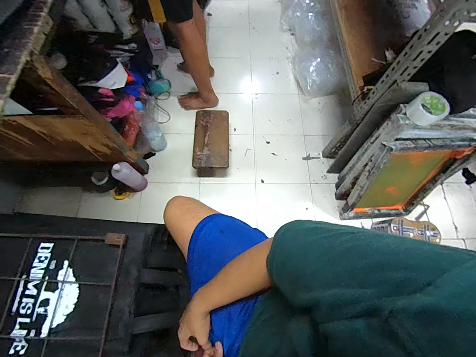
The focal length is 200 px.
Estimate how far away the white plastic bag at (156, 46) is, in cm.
130.1
